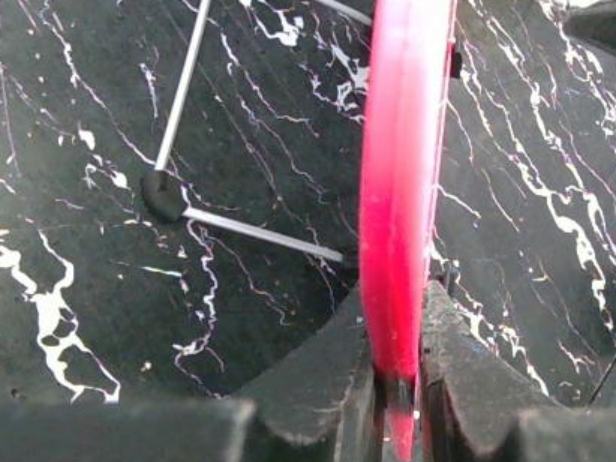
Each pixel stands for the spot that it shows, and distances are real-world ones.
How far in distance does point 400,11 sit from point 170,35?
0.945 ft

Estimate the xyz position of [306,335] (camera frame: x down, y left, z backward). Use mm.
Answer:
(52, -1, -332)

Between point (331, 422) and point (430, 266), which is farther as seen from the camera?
point (430, 266)

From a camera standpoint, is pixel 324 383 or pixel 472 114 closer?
pixel 324 383

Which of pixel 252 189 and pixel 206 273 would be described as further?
pixel 252 189

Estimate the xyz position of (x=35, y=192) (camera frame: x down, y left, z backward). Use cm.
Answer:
(-1.6, 10.9, -28.1)

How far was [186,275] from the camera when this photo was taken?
0.306 metres

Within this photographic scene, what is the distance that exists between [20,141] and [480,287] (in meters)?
0.269

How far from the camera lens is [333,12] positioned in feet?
1.295

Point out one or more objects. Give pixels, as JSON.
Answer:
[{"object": "thin wire stand", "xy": [185, 83]}]

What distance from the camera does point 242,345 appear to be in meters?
0.312

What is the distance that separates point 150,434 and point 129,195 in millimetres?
274

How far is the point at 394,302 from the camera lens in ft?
0.260

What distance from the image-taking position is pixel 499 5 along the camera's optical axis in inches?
19.55

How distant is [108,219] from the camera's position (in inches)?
11.56

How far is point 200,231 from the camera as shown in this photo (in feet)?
1.033

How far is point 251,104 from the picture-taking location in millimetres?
347

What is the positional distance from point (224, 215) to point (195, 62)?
0.080 metres
